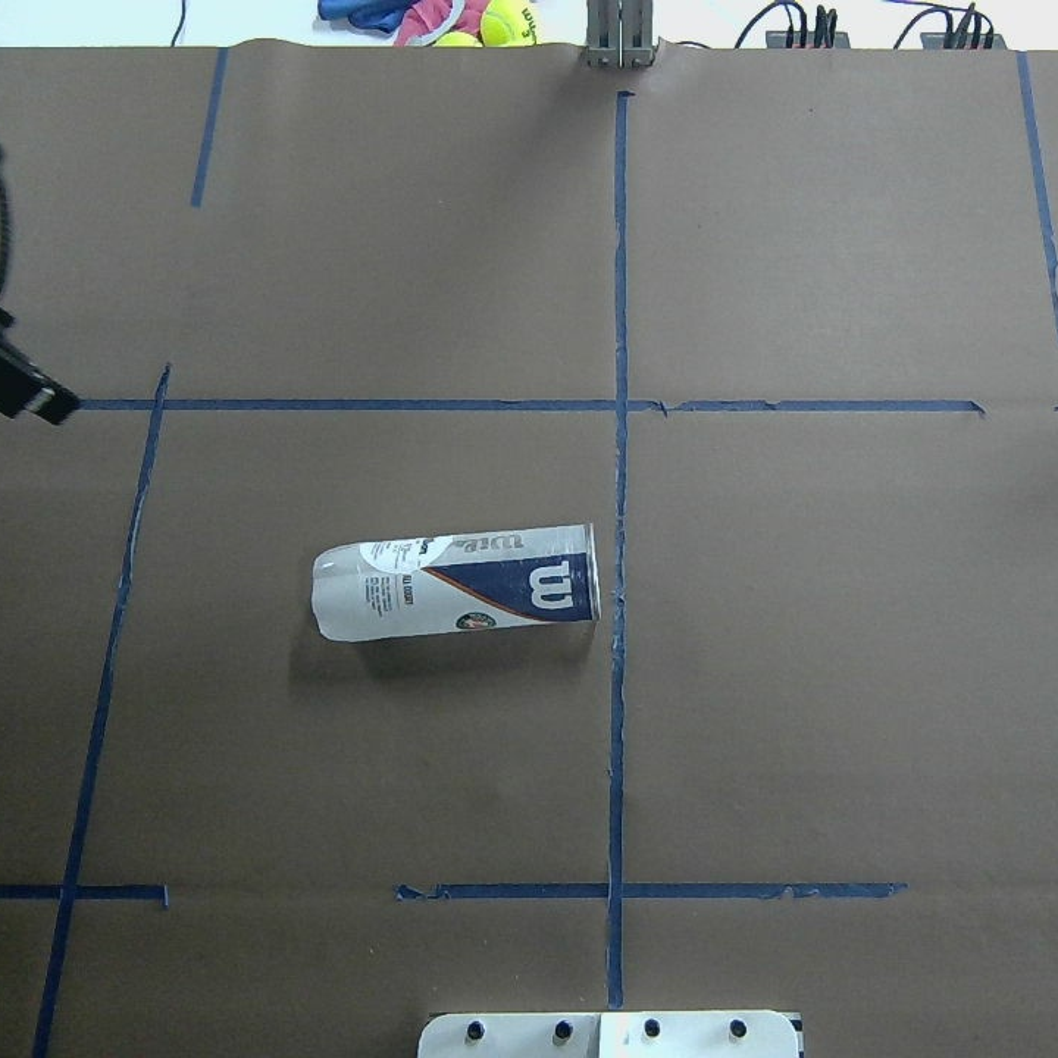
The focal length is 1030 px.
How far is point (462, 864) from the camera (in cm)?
76.1
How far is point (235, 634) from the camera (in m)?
0.824
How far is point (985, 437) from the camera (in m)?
0.893
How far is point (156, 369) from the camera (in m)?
0.901
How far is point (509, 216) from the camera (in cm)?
96.5
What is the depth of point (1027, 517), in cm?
86.3
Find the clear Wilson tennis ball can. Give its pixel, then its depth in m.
(451, 581), 0.762 m
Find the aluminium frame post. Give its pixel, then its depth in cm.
(619, 33), 99.2 cm
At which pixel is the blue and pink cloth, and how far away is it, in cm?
(416, 24), 116.2 cm
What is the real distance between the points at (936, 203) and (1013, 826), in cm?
57.0
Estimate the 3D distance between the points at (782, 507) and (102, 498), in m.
0.571
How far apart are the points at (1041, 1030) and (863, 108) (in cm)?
82.6
